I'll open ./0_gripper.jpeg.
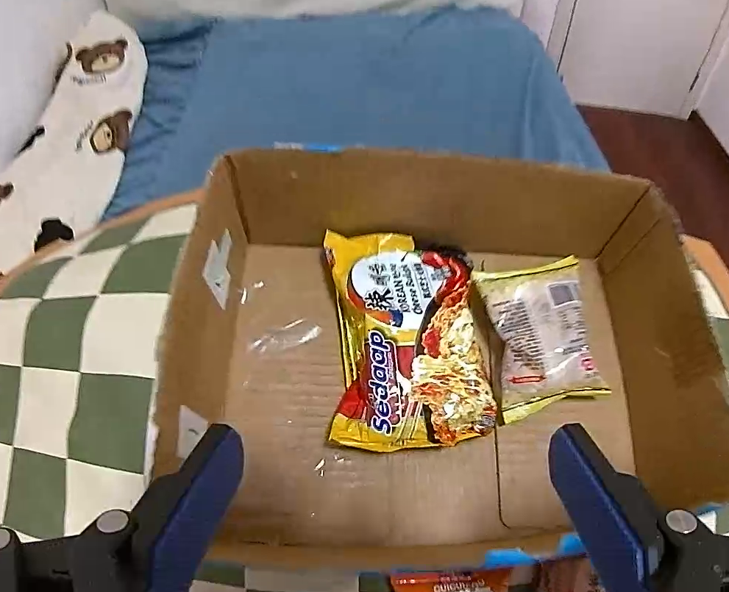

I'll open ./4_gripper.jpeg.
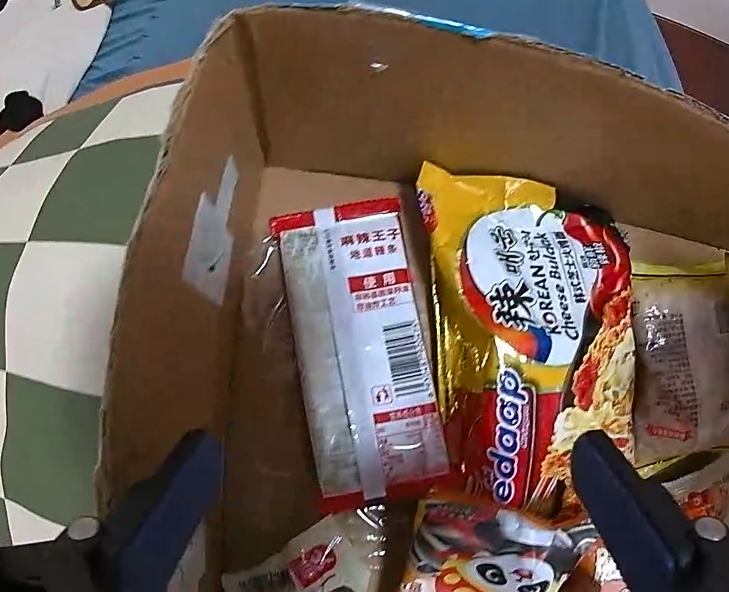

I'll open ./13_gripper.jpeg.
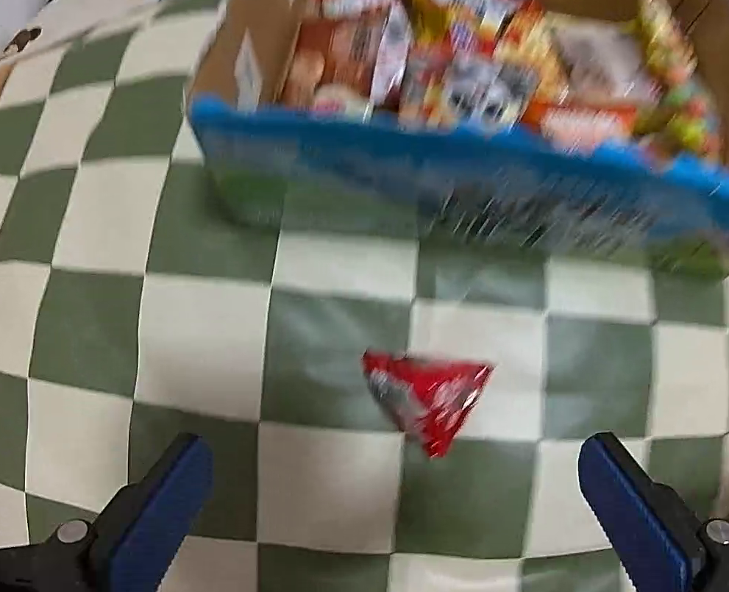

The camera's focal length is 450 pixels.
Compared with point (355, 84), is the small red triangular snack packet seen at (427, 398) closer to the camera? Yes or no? Yes.
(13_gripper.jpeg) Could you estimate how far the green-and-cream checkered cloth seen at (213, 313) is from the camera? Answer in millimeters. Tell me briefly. Close to 241 mm.
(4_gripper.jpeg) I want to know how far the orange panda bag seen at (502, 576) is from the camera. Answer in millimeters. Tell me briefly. About 148 mm.
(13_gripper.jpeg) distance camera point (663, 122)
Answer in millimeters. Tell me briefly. It's about 248 mm away.
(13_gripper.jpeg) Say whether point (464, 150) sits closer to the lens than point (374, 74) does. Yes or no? Yes.
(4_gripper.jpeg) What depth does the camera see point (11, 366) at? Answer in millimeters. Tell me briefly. Point (11, 366) sits about 190 mm away.
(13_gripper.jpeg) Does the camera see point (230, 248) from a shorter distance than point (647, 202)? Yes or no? No.
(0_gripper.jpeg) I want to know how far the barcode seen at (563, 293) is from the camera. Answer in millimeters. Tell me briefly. Roughly 328 mm.
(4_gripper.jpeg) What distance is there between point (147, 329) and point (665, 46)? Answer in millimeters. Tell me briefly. Looks like 1094 mm.
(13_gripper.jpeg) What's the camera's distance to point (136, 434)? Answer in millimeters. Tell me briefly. 229 mm from the camera.
